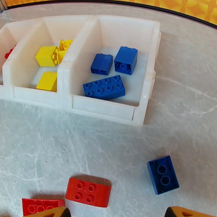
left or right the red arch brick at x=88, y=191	Left.
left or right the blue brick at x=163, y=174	Right.
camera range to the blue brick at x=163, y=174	22.5 cm.
